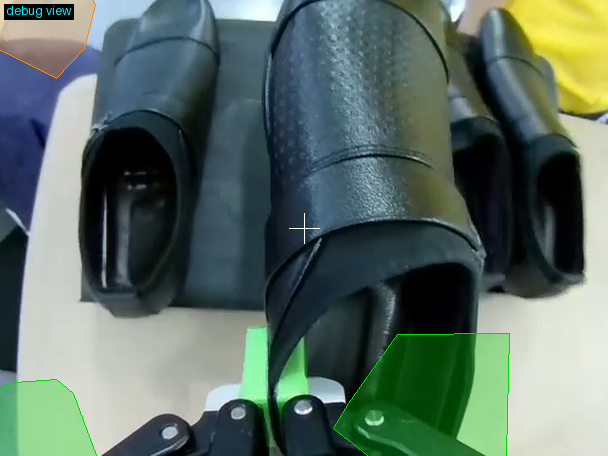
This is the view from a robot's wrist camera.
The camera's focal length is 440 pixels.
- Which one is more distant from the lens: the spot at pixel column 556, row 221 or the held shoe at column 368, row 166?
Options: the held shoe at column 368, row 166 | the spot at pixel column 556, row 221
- the spot at pixel column 556, row 221
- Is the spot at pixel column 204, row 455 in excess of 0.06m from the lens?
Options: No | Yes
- Yes
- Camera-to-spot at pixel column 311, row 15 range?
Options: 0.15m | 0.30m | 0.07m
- 0.15m
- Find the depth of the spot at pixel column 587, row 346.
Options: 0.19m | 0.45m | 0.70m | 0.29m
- 0.45m
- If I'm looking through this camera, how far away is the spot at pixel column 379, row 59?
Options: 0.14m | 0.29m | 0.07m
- 0.14m
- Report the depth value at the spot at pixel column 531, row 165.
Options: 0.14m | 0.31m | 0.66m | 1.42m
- 0.31m
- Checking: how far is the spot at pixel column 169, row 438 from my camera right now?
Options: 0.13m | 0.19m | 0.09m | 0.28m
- 0.09m
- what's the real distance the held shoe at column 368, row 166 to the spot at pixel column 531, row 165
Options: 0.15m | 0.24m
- 0.24m
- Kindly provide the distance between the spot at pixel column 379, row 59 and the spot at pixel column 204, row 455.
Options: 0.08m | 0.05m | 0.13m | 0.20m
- 0.13m
